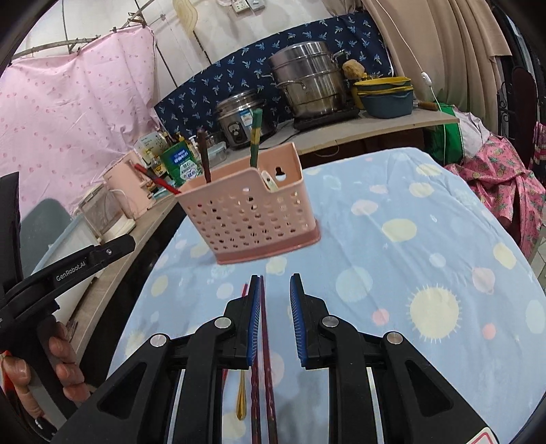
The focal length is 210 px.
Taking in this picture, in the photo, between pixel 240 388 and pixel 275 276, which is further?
pixel 275 276

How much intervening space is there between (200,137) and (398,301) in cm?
28.6

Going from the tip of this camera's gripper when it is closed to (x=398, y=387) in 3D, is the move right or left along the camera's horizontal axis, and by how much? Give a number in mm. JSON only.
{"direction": "right", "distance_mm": 33}

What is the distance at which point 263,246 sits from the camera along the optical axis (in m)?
0.33

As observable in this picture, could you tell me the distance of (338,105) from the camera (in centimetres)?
73.1

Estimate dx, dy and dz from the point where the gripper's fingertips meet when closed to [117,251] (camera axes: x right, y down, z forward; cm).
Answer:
(-14.3, -1.7, 2.3)

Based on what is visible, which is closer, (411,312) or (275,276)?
(411,312)

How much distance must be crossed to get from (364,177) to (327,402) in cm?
41.1

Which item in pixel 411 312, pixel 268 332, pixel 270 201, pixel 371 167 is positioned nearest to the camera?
pixel 411 312

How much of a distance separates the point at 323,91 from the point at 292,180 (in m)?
0.60

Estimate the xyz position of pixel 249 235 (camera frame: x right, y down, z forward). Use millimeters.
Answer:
(-38, 9, 318)

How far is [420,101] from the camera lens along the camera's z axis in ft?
2.01

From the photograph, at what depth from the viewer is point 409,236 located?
0.25 meters

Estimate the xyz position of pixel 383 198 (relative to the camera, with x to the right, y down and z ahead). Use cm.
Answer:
(19.4, -5.5, 33.9)

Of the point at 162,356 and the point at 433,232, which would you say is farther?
the point at 433,232

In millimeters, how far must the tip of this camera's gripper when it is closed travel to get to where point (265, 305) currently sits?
151

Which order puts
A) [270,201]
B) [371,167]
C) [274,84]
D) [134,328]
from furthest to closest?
1. [274,84]
2. [371,167]
3. [134,328]
4. [270,201]

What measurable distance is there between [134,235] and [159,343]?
0.67 m

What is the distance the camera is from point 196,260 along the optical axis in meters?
0.40

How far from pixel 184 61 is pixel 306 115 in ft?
3.18

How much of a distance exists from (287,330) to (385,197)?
0.28 meters

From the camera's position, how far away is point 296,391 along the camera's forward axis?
6.51 inches

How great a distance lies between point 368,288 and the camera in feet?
0.74

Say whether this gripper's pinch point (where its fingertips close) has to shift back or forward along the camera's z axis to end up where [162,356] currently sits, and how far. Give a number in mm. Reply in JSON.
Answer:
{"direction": "back", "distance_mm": 75}

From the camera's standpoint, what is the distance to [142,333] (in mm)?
294

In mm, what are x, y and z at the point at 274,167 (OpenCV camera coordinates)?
(1, -94, 315)

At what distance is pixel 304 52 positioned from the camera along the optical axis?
1.900ft
